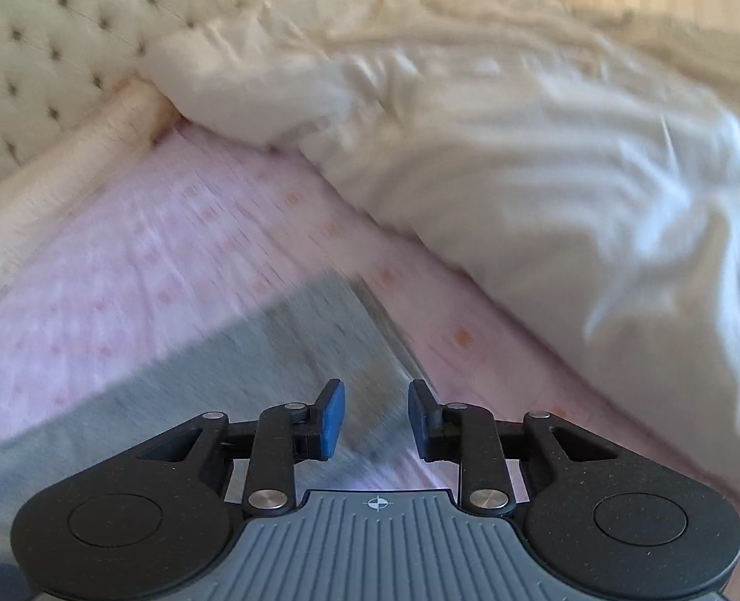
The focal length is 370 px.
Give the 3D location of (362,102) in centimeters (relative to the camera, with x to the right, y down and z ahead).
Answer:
(-1.0, -23.1, 40.4)

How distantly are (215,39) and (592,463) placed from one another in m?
0.893

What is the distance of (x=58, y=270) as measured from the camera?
42.4 cm

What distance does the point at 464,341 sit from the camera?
0.238 metres

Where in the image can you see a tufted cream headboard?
(54, 53)

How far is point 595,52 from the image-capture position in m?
0.356

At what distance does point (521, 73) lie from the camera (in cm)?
27.5

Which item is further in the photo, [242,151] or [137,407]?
[242,151]

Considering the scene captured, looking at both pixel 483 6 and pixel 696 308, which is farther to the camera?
pixel 483 6

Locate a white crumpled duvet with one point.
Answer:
[556,179]

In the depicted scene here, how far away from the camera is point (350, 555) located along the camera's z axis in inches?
1.80

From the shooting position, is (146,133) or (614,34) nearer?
(614,34)

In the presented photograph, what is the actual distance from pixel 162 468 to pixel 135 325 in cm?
30.3

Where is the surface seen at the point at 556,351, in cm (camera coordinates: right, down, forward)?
(10.9, 2.9, 20.3)

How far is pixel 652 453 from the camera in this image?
160mm

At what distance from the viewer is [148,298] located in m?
0.328

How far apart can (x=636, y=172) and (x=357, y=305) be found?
0.706 feet

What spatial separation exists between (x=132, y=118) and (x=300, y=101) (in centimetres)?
49.0

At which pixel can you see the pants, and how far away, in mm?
[260,370], 248 mm

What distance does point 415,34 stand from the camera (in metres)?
0.454
